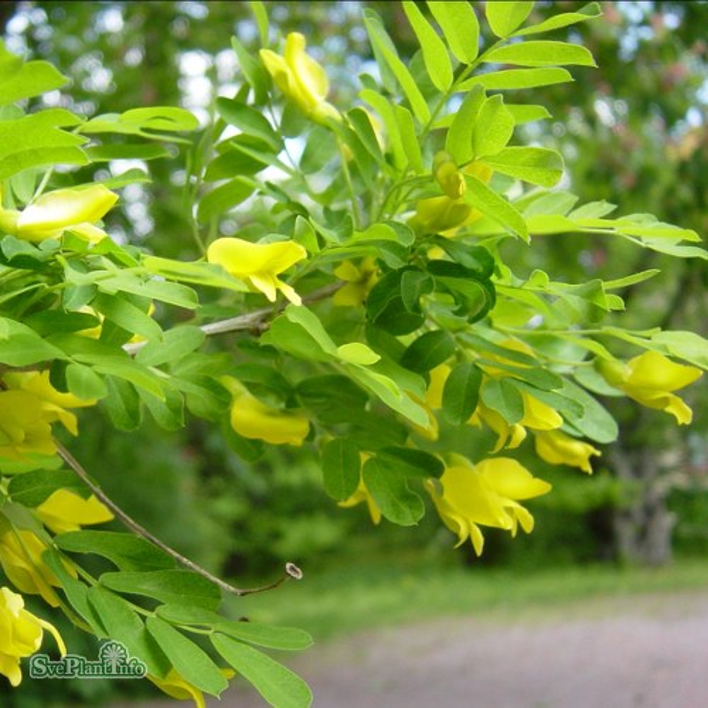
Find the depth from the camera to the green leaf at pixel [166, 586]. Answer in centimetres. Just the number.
33.0
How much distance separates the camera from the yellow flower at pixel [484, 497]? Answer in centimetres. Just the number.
35.2
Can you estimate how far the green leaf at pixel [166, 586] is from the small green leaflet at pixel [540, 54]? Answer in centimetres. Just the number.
13.4
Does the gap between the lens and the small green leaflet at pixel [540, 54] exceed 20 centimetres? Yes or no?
Yes
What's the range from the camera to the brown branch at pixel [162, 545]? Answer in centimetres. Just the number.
33.5
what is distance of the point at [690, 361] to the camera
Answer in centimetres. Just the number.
35.3
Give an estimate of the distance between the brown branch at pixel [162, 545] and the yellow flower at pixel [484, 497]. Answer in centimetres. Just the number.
7.1
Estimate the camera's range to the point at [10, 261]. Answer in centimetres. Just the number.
30.0
